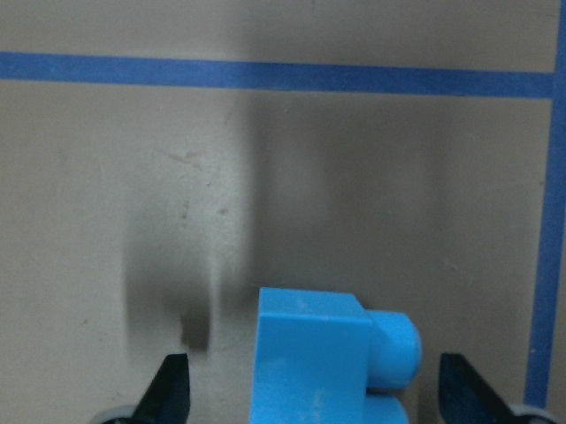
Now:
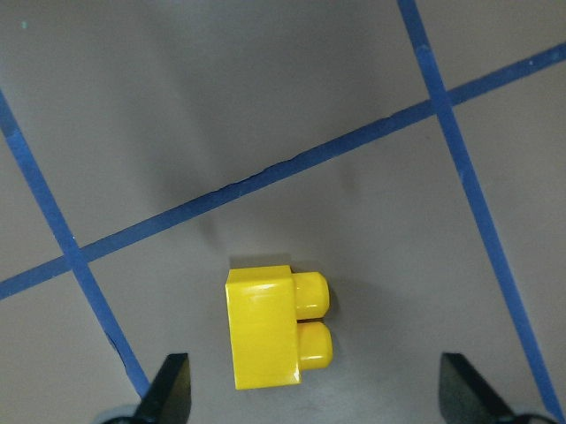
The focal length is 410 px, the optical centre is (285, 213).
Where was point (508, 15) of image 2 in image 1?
out of view
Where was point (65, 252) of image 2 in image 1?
out of view
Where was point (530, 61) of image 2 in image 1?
out of view
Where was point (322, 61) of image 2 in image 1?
out of view
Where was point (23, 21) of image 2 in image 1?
out of view
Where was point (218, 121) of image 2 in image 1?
out of view
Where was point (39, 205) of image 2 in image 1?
out of view
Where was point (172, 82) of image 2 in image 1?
out of view
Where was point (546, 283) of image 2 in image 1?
out of view
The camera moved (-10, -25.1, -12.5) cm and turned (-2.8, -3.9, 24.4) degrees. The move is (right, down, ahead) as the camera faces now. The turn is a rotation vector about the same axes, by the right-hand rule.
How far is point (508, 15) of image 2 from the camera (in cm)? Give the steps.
Same point in image 1: out of view, so can't triangulate
Estimated depth ~ 23.4 cm
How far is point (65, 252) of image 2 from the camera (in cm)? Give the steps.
Same point in image 1: out of view, so can't triangulate
Estimated depth ~ 24.4 cm
